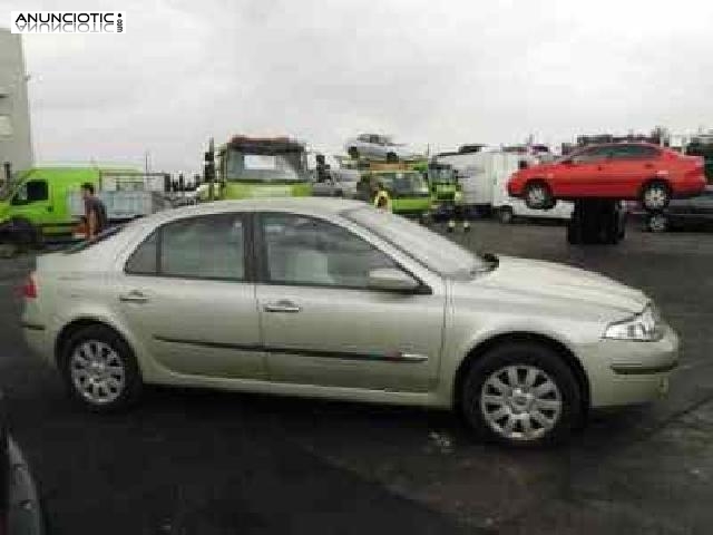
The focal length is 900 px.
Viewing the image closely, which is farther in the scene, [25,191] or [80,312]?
[25,191]

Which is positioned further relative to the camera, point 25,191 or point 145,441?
point 25,191

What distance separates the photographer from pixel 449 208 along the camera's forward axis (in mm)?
30625

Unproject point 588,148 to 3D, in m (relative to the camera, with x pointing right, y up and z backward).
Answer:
(4.74, 2.42, -18.31)

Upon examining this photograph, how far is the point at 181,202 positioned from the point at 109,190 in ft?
10.3

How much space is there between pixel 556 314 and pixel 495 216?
1061 inches

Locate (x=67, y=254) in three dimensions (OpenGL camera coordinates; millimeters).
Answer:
(-2017, 89, -6262)

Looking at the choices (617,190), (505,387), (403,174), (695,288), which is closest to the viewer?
(505,387)

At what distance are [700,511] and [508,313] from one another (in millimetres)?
1452

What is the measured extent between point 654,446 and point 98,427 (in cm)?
342

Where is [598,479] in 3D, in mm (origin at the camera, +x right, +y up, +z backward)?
(1266, -1109, -4691)

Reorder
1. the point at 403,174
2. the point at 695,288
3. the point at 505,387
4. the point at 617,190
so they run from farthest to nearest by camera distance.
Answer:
the point at 403,174
the point at 617,190
the point at 695,288
the point at 505,387

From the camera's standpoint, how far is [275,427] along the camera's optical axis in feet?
18.5

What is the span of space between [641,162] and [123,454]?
14.8 metres

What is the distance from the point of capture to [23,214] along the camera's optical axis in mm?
21031

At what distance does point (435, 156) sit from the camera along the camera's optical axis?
3719cm

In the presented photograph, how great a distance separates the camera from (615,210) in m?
18.9

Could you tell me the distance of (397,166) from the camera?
98.2ft

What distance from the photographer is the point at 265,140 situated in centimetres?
1908

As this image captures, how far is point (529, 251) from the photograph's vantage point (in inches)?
722

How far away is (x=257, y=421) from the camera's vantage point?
577 centimetres

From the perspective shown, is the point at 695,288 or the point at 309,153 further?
the point at 309,153

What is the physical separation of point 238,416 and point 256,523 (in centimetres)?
174
